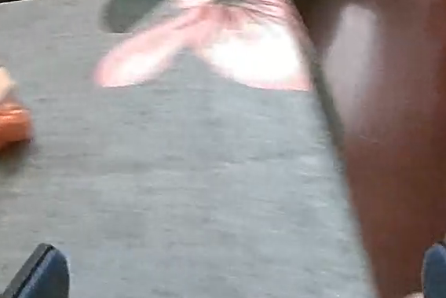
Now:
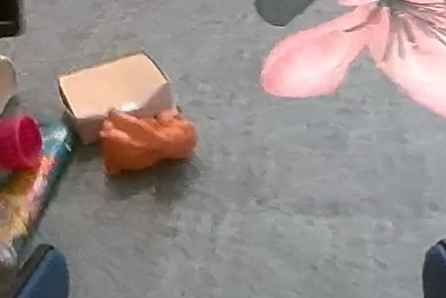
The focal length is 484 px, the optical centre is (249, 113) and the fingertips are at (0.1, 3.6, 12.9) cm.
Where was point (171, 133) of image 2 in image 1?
[6, 119]
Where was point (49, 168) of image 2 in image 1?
out of view
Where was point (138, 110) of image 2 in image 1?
out of view
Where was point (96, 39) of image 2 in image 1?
out of view
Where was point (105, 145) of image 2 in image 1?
out of view
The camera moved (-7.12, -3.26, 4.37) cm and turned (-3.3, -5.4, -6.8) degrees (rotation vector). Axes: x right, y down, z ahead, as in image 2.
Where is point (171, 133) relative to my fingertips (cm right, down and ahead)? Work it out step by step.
Same point in image 1: (6, 119)
Lens distortion: too large to triangulate
Depth by eye ≈ 20.1 cm
Right of the camera = (x - centre x) · depth / focal length = (171 - 249) · 20.1 / 484 = -3.2 cm
Down from the camera = (y - centre y) · depth / focal length = (133 - 113) · 20.1 / 484 = 0.8 cm
From the fingertips = (right, down, depth) - fingertips = (-3.2, 0.8, 20.1) - (0.1, 3.6, 12.9) = (-3.3, -2.8, 7.2) cm
Between the fingers? no
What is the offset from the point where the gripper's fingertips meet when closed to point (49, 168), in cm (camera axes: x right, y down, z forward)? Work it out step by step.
Same point in image 1: out of view, so can't triangulate
Depth by eye ≈ 20.1 cm
Right of the camera ≈ -8.9 cm
Down from the camera ≈ 2.4 cm
From the fingertips = (right, down, depth) - fingertips = (-8.9, 2.4, 20.1) - (0.1, 3.6, 12.9) = (-9.0, -1.2, 7.2) cm
Between the fingers? no
